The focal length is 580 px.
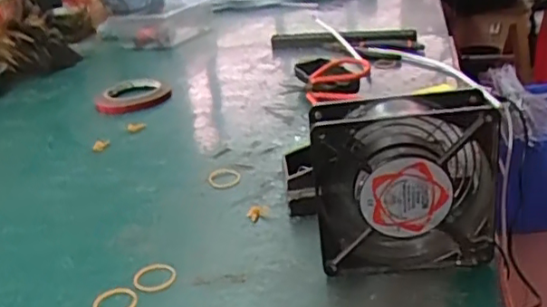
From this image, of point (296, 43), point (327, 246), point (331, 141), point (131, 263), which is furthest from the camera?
point (296, 43)

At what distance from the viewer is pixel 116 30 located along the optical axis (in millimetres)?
1177

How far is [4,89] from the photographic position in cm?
96.5

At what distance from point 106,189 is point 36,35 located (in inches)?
22.04

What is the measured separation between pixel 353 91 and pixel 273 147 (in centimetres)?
14.4

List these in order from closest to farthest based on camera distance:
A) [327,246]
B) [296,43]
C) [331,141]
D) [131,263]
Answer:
[331,141], [327,246], [131,263], [296,43]

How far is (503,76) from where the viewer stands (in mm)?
1593

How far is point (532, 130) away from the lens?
4.907ft

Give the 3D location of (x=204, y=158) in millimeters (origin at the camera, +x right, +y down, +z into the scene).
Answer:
(-75, 5, 630)

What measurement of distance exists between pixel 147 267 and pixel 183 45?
2.931 feet

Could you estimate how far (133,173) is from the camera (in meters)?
0.628

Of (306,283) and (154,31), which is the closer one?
(306,283)

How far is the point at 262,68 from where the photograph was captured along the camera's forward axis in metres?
0.905

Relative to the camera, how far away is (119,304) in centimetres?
42.0

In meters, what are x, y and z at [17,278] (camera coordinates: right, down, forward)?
(-0.207, 0.101, 0.471)

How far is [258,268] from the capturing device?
1.451 feet

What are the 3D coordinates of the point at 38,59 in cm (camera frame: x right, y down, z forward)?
(-42.0, -16.8, 103.9)

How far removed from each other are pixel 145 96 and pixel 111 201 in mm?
296

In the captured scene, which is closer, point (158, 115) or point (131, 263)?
point (131, 263)

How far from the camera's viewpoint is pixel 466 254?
41.1 cm

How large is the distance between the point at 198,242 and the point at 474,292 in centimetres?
21.9
